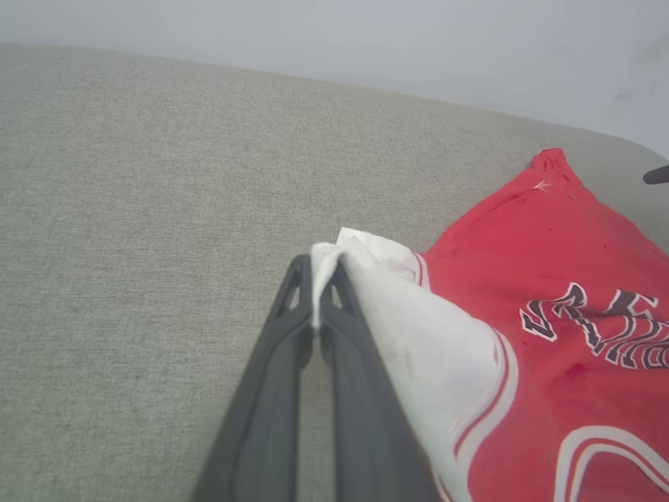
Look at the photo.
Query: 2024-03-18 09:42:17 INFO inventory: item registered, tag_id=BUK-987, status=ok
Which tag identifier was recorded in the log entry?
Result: The recorded tag identifier was BUK-987.
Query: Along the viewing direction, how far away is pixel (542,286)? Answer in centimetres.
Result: 25
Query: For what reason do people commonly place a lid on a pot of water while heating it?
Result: A lid retains heat and steam, which helps the water boil sooner.
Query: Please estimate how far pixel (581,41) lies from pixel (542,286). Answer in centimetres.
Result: 58
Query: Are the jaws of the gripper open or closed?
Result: Closed, pinching fabric
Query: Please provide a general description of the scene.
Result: A dark gripper is pinching the white part of a red and white garment that resembles a sports jersey. The garment rests on a grey, finely textured surface, with a pale area visible along the top. A small part of a dark object appears at the right edge.
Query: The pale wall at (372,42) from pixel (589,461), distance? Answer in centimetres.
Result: 58
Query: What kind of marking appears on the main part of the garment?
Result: Dark lettering with white outlines
